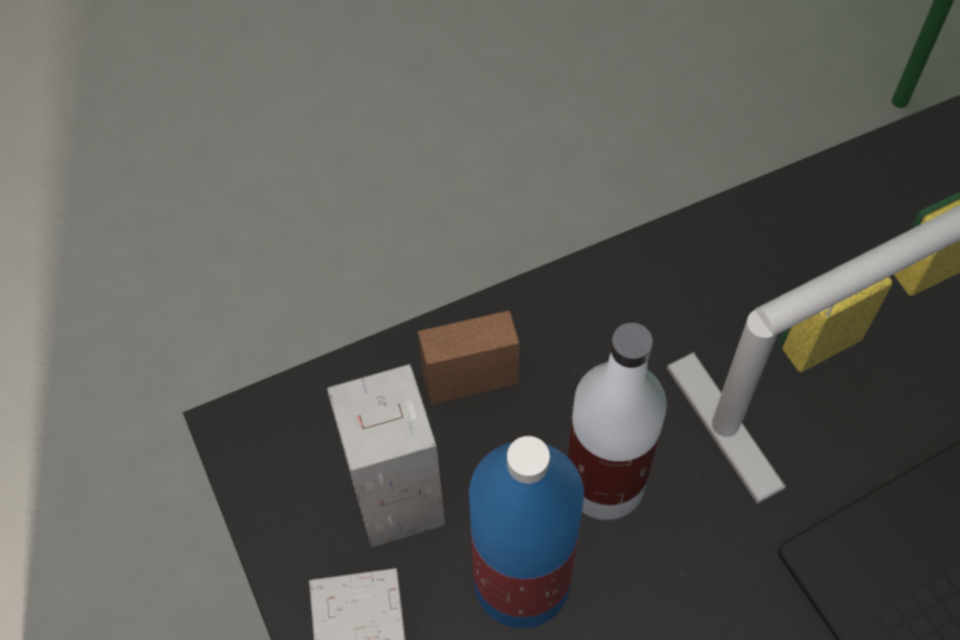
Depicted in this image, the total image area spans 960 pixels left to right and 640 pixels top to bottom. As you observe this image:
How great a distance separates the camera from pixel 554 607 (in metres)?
1.206

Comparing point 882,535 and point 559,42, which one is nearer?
point 882,535

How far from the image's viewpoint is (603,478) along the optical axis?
46.70 inches

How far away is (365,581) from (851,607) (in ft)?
1.432

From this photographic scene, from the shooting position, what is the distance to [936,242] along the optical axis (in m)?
1.143

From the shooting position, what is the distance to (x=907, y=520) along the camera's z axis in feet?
4.144

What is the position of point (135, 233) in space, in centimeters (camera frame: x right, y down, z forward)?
(-55.3, -13.9, 219.5)

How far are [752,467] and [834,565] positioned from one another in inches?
4.56

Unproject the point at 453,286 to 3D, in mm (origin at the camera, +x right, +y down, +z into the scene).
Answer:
(-42, -52, 2143)

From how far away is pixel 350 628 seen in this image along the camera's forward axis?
3.964ft

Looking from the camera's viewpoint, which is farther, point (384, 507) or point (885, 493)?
point (885, 493)

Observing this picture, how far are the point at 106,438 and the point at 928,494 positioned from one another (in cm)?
123.4

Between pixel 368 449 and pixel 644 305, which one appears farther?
pixel 644 305

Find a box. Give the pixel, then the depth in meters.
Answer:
(469, 357), 1.264 meters

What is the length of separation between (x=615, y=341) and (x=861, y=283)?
23.9 cm

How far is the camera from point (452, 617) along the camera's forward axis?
4.066 feet

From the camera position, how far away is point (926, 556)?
4.092ft

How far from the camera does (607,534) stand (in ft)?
4.177
